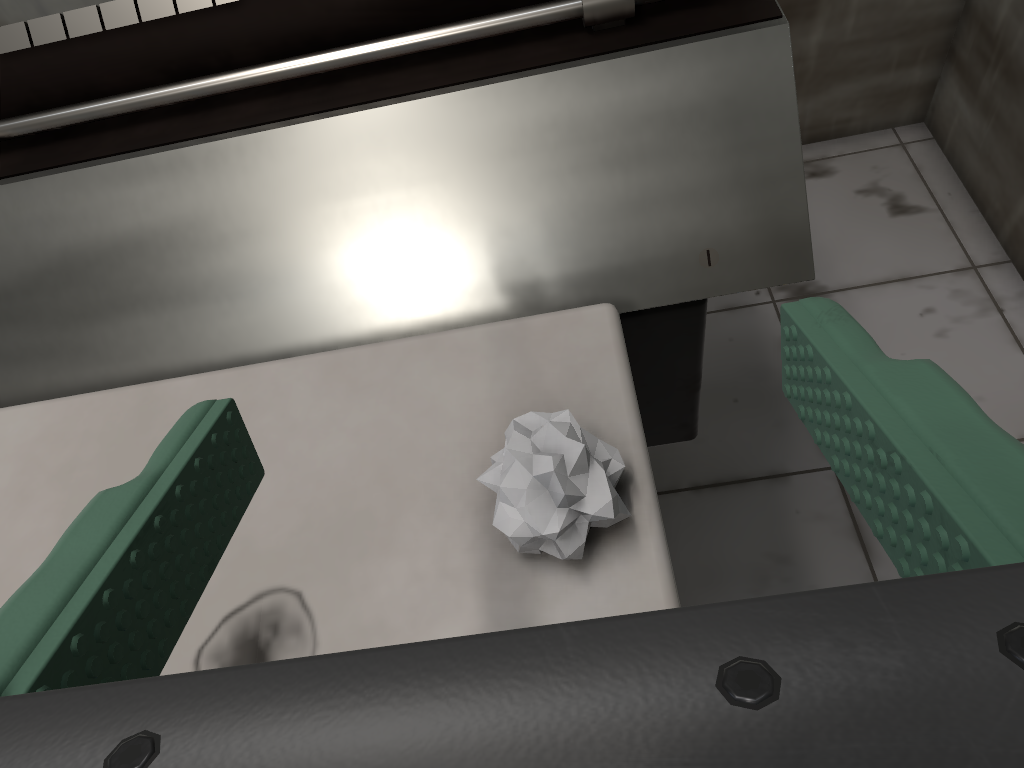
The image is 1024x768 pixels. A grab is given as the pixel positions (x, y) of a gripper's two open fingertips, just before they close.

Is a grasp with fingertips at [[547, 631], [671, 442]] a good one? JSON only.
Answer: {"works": false, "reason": "slips"}

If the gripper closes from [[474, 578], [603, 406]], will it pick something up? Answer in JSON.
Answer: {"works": true}

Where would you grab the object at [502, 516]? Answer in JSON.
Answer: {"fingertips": [[462, 521], [655, 465]]}

